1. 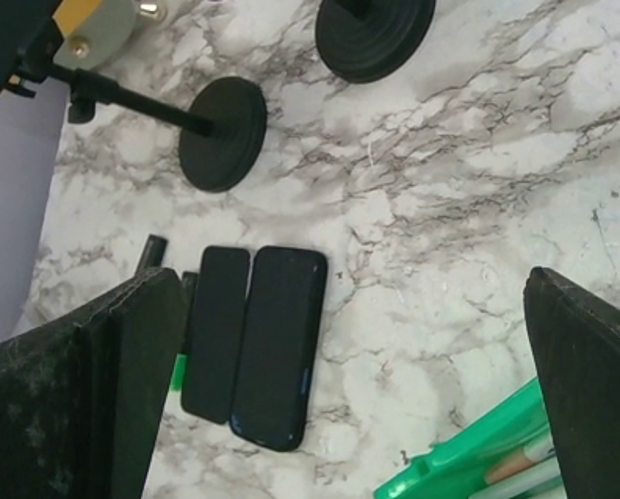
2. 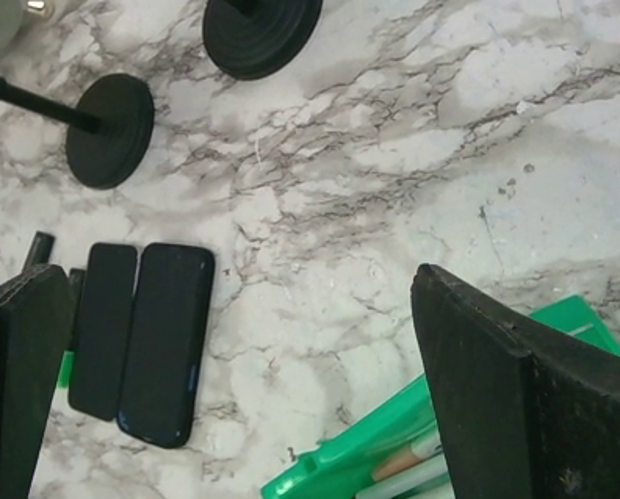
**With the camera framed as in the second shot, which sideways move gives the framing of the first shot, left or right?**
left

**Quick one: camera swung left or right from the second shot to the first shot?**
left

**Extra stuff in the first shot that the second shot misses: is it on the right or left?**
left

